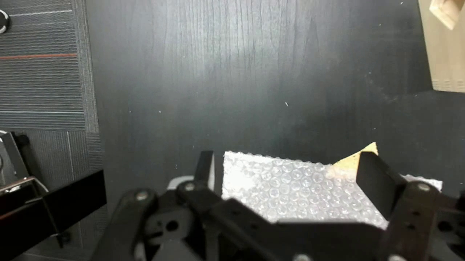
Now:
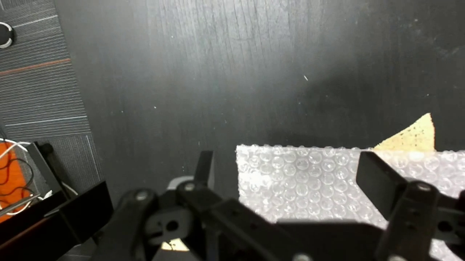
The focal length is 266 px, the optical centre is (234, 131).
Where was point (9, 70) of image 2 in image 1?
out of view
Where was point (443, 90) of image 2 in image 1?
[385, 127]
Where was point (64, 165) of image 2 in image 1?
[38, 159]
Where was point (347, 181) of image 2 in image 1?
[310, 188]
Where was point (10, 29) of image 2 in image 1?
[6, 17]
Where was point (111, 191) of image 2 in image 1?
[108, 180]
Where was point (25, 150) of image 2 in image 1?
[0, 139]
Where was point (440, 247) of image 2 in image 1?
hidden
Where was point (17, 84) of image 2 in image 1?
[3, 72]
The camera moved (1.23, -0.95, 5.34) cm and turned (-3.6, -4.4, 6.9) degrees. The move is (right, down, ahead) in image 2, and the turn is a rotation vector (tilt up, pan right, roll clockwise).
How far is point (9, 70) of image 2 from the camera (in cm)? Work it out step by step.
Match in image 1: out of view, so can't triangulate
Estimated depth ≈ 127.3 cm
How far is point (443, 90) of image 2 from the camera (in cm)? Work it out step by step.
Match in image 1: (385, 127)
Lens distortion: small
With the camera's turn undone = (385, 127) rotated by (3.6, 4.4, -6.9) degrees = (411, 89)
Shift in x = 411 - 443 = -32 px
Pixels from centre = 411 - 234 = 177 px
Depth = (focal length × move right - pixels from centre × move ahead) / shift = (266 × 1.23 - 177 × 5.34) / (-32) = (327.18 - 945.18) / (-32) = -618 / (-32) = 19.3 cm
